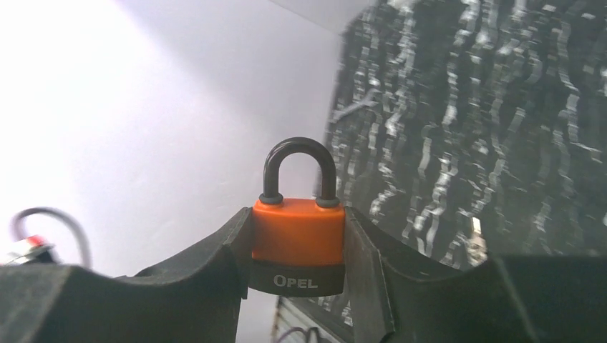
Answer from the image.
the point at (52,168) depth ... 23.5 in.
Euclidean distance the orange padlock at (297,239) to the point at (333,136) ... 25.1 in.
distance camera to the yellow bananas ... Not in view.
